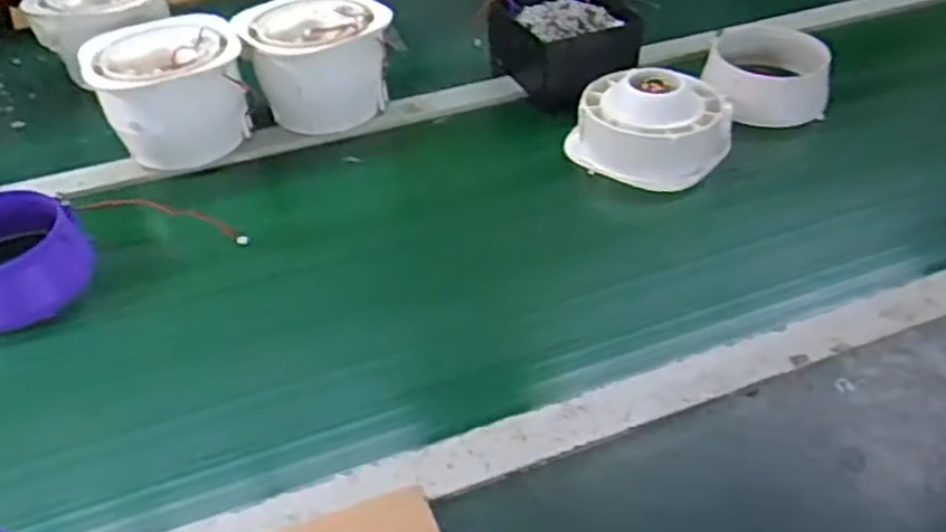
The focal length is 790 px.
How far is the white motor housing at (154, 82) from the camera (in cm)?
75.7
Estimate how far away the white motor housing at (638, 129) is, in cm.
74.6
